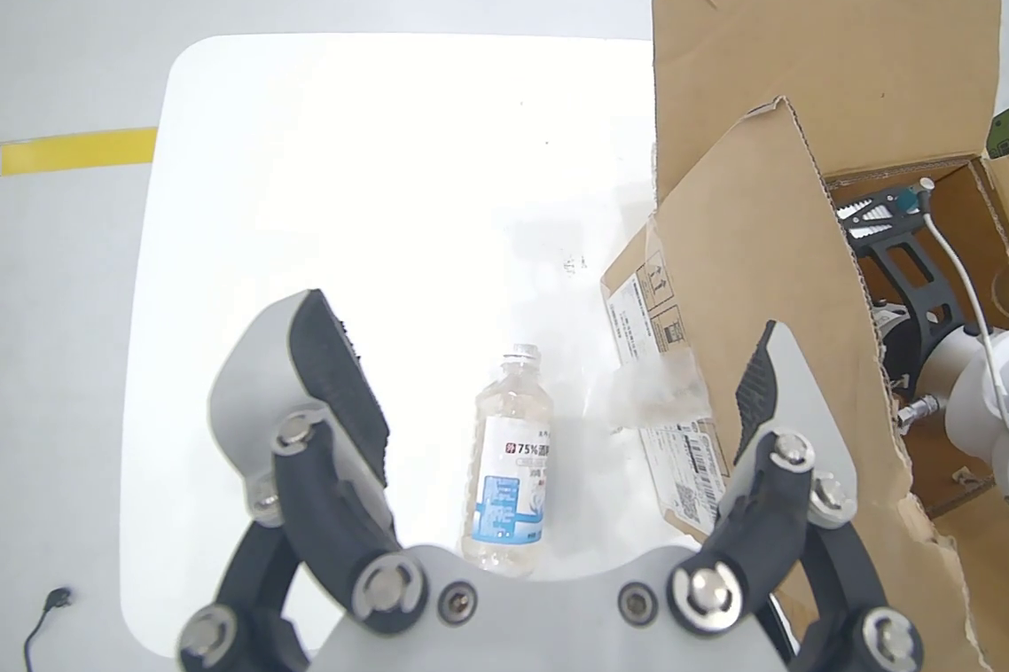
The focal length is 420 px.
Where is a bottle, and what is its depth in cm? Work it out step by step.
Position in the image: (514, 409)
Edges: (472, 455), (546, 463)
Size in pixels = sqrt((546 - 472)^2 + (463 - 455)^2) = 74 px
Physical size: about 6.4 cm
Depth = focal length * physical size / size in pixels = 420 * 6.4 / 74 = 36.3 cm
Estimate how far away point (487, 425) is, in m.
0.35
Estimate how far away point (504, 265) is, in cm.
44.5
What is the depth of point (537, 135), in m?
0.47
